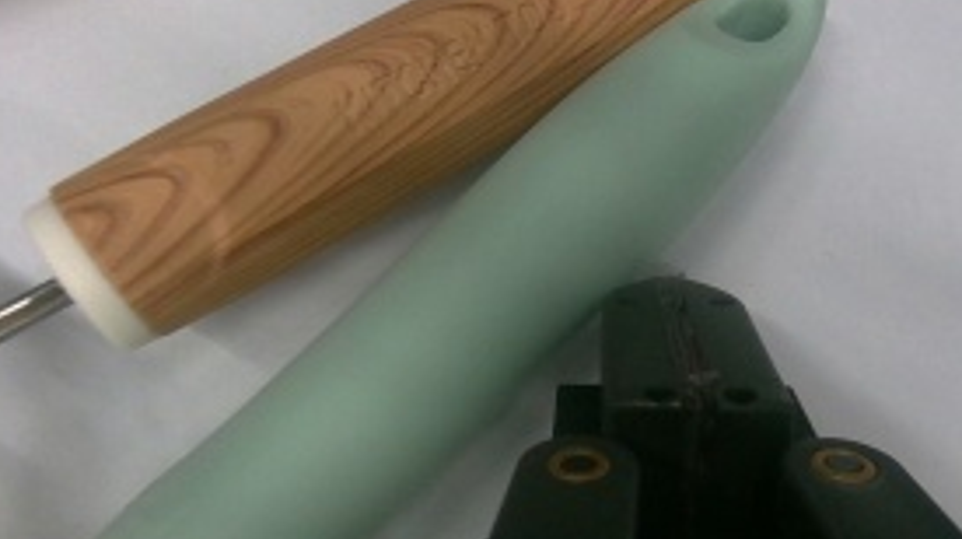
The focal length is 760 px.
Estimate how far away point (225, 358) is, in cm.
11.0
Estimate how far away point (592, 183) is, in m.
0.103
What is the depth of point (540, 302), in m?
0.101
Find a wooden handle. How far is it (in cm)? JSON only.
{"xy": [197, 215], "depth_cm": 9.2}
